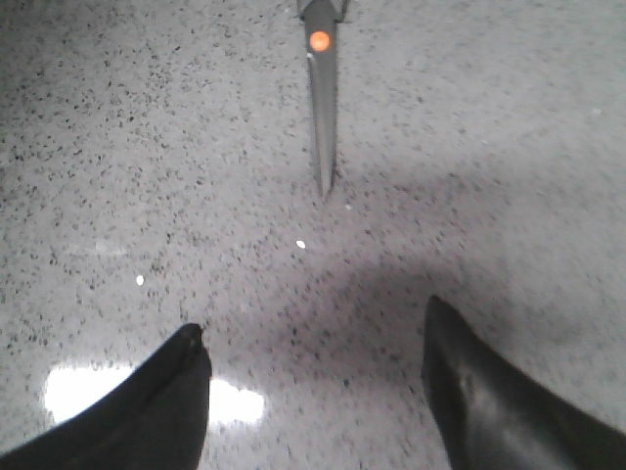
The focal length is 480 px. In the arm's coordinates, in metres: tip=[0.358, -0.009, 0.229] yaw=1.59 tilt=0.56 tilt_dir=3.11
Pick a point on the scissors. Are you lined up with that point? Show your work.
Scissors: pixel (325, 29)
Spot straight below the gripper: (314, 340)
Error right in the picture ≈ 0.010 m
Error up in the picture ≈ 0.157 m
Picture right, in the arm's axes = (cos(yaw), sin(yaw)) = (cos(1.59), sin(1.59)) = (-0.019, 1.000)
Picture up, in the arm's axes = (-sin(yaw), cos(yaw)) = (-1.000, -0.019)
Move = error right × picture right + error up × picture up = 0.010 × (-0.019, 1.000) + 0.157 × (-1.000, -0.019) = (-0.157, 0.007) m
Target = tip + move = (0.358, -0.009) + (-0.157, 0.007) = (0.201, -0.002) m
Distance to move = √((-0.157)² + 0.007²) = 0.157 m
Lined up (within 0.02 m)? 0.157 ≥ 0.02, so no
